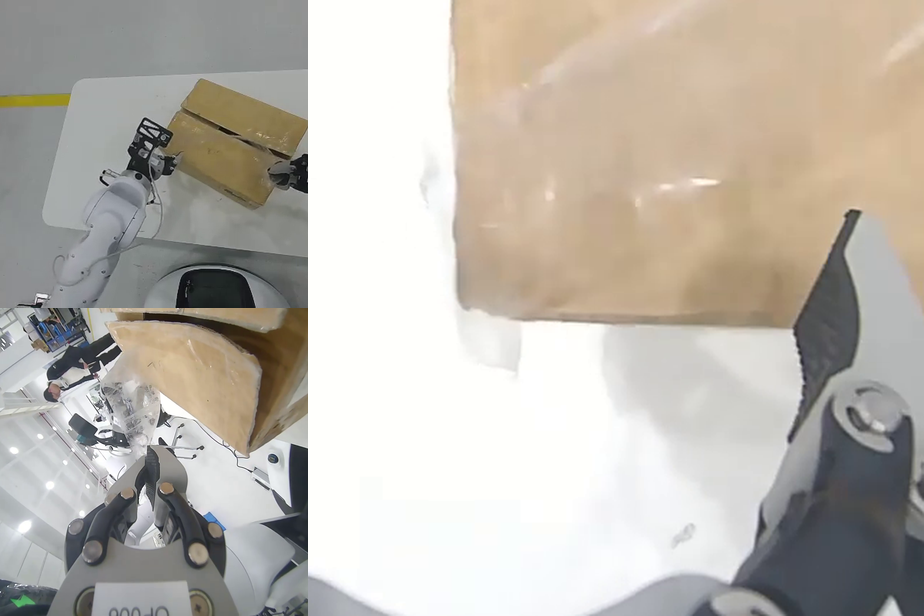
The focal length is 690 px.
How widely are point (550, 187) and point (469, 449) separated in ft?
0.658

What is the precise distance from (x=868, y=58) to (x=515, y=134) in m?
0.079

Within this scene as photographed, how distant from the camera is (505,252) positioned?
0.165m

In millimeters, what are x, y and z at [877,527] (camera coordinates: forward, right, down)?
(89, 29, 25)

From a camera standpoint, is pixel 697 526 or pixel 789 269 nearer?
pixel 789 269

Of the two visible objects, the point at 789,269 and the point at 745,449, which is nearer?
the point at 789,269

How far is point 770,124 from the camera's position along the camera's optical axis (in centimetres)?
15.3

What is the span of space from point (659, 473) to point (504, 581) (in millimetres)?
85

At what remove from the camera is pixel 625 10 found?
15.5 centimetres

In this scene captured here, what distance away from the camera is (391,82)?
1.147 ft

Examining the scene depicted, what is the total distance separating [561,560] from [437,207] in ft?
0.568

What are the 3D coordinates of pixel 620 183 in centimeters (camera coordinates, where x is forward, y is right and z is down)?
(15.9, 0.1, -2.9)

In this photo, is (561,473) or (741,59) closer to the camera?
(741,59)

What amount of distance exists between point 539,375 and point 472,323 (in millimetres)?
41

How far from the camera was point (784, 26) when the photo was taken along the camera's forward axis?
0.151 metres

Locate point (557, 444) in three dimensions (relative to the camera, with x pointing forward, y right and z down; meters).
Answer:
(0.325, -0.027, 0.061)

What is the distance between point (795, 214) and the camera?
0.154m

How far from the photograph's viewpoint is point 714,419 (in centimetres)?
31.7

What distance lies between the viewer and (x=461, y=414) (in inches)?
13.05

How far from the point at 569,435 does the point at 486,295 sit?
0.168 m

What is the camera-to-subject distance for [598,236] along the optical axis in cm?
16.1
